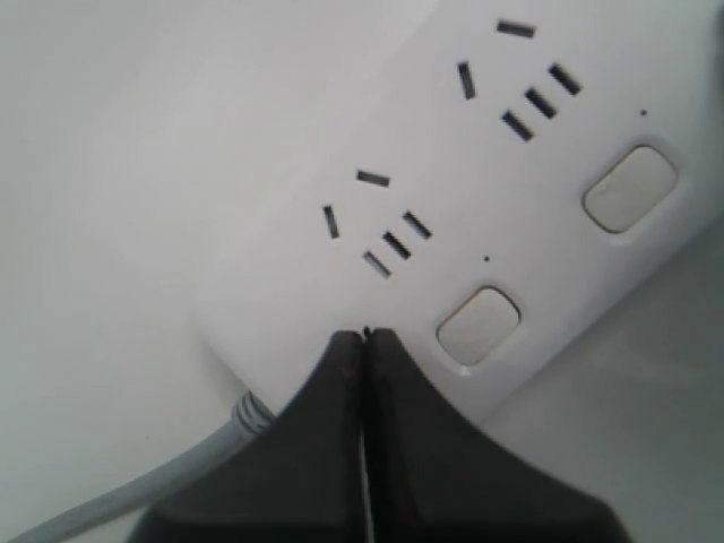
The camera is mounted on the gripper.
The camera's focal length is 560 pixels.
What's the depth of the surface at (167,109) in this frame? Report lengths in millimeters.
148
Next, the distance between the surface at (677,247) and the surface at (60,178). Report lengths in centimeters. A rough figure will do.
15
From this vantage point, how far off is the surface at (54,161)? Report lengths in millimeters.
155
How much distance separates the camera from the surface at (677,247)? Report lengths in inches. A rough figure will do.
4
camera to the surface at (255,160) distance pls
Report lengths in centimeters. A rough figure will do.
15
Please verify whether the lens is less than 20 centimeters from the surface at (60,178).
yes
